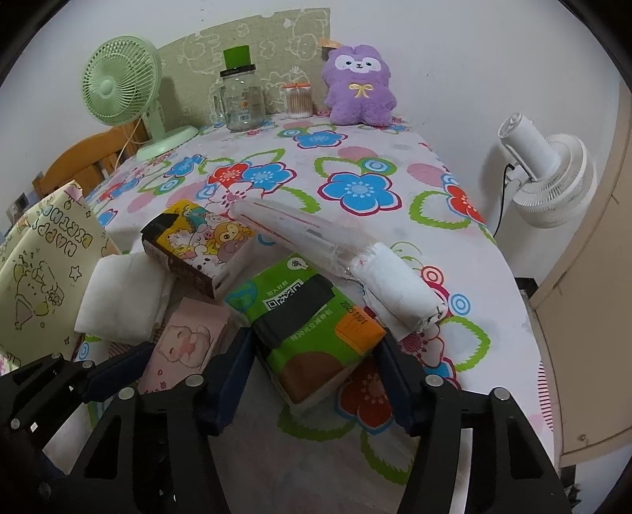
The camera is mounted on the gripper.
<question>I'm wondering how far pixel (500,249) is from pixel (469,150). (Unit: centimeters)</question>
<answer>~48.4cm</answer>
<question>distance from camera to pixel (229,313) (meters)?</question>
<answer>~0.134m</answer>
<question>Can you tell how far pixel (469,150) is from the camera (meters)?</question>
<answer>~0.512m</answer>
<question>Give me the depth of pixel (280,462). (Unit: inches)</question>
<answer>~3.4in</answer>
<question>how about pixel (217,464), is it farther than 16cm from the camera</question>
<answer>no</answer>
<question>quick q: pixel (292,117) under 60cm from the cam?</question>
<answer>yes</answer>
